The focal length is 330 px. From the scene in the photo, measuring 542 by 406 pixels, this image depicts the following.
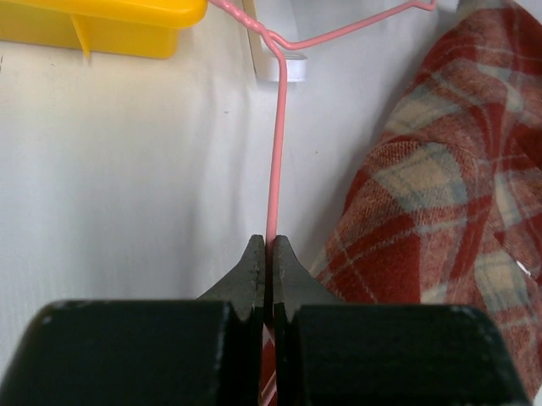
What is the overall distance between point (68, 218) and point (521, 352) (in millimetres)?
302

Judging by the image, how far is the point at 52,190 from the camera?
0.603ft

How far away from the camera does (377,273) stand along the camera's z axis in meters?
0.167

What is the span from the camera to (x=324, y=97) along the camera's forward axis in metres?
0.249

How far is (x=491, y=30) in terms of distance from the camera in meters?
0.263

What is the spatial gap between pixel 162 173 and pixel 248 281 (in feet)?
0.429

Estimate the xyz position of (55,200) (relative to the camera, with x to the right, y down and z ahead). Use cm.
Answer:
(-12.0, -0.1, 18.3)

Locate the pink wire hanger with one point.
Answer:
(275, 152)

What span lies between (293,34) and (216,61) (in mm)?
56

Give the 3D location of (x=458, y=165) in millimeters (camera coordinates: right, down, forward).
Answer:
(111, -22, 195)

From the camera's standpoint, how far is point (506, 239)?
0.818ft

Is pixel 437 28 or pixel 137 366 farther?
pixel 437 28

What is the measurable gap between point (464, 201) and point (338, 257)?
0.264 feet

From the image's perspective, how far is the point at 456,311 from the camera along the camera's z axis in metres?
0.035

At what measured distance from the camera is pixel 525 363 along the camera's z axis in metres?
0.226

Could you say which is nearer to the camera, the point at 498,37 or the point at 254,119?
the point at 254,119

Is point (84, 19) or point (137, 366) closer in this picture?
point (137, 366)

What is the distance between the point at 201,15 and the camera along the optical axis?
173 millimetres
